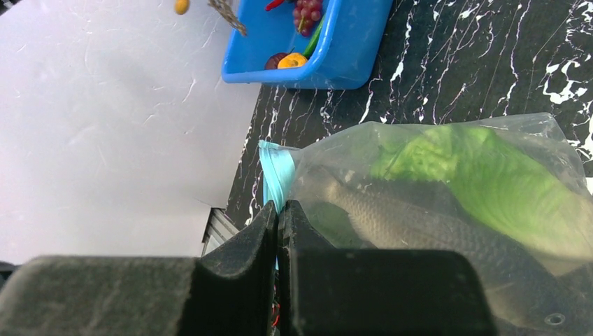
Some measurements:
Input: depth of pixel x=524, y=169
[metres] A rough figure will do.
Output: Close to 0.27 metres.
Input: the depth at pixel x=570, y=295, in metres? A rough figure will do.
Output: About 0.23 metres from the camera.
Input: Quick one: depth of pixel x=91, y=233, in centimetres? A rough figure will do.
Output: It's roughly 64 centimetres from the lens.
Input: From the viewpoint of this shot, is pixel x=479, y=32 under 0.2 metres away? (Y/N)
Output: N
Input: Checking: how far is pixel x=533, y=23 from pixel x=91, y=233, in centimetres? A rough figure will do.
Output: They're about 80 centimetres apart.
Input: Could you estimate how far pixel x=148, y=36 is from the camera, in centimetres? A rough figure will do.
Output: It's roughly 60 centimetres from the lens.
